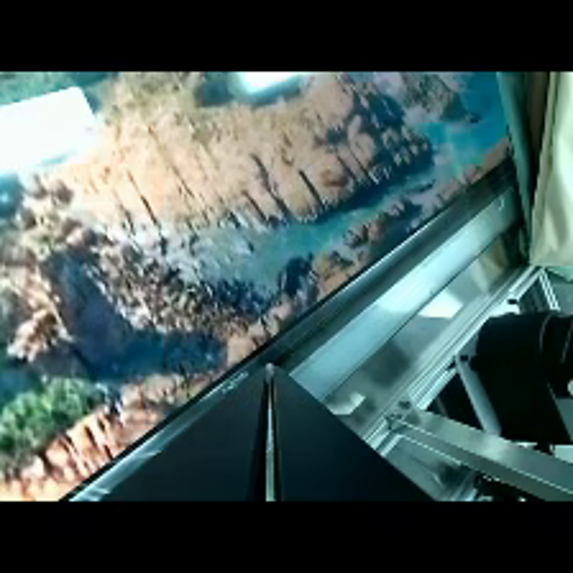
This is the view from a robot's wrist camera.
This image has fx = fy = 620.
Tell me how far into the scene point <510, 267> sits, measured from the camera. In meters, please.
It's about 0.761 meters away.
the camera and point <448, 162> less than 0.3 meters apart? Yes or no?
no
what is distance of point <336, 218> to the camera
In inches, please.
Approximately 22.7 inches.
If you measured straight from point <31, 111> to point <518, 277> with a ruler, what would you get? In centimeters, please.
That's roughly 58.7 centimeters.
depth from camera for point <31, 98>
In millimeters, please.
Around 398 millimeters.
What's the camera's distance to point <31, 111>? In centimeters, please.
It's about 39.7 centimeters away.
